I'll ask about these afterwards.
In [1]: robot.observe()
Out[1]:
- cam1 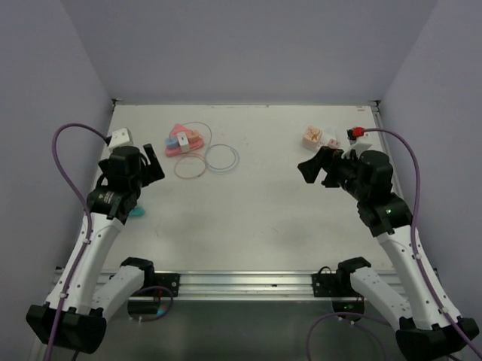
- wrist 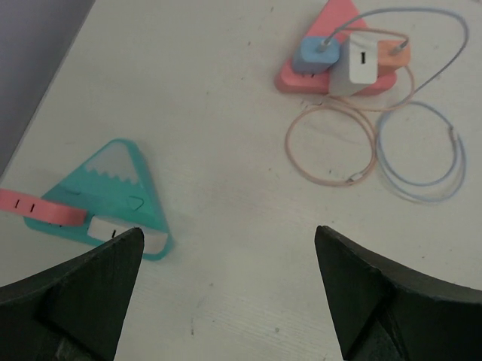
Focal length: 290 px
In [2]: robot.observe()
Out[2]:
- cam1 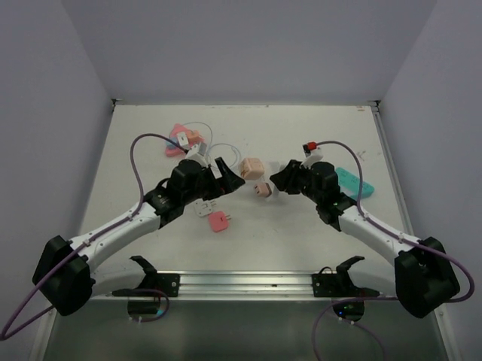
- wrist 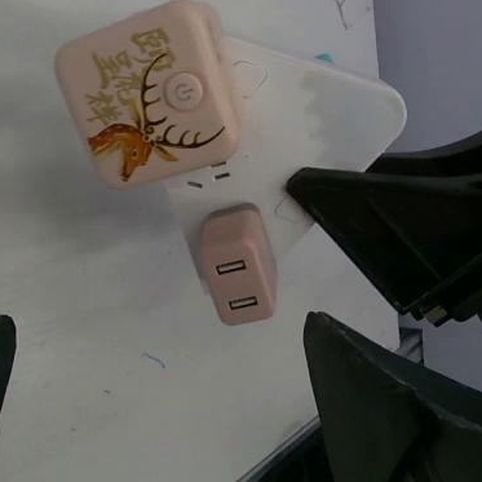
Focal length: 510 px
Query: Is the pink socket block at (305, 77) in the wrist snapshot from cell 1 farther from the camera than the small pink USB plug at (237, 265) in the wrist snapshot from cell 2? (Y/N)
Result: Y
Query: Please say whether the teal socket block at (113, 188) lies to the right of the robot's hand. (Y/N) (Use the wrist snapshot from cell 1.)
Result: N
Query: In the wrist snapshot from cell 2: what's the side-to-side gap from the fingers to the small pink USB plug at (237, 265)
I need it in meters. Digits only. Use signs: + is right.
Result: 0.029
